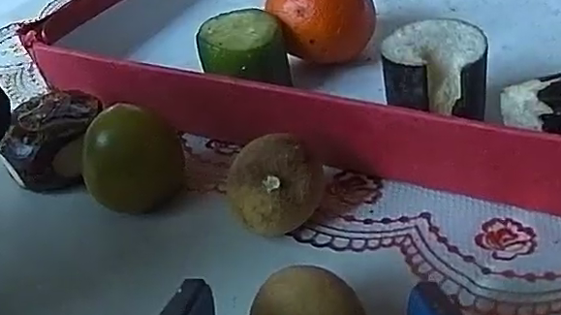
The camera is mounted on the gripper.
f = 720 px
Q: If a torch held at the camera lights two identical objects, which ends up lit more strongly, the green fruit near <134, 155> or the tan round fruit near <306, 312>?
A: the green fruit
B: the tan round fruit
A: B
Q: If the image were cropped to keep only x < width / 2, would the green fruit near <134, 155> be cut out?
A: no
B: yes
A: A
Q: Moving straight at a fixed speed, which of the tan round fruit near <306, 312> or the green fruit near <134, 155> would take the camera more seconds to touch?
A: the tan round fruit
B: the green fruit
A: B
Q: Cutting away the image from the bottom up, is the green fruit near <134, 155> gone before the tan round fruit near <306, 312>?
A: yes
B: no
A: B
Q: If the tan round fruit near <306, 312> is pushed straight away from the green fruit near <134, 155>, which way does the tan round fruit near <306, 312> slide in the image, left or right?
A: left
B: right
A: B
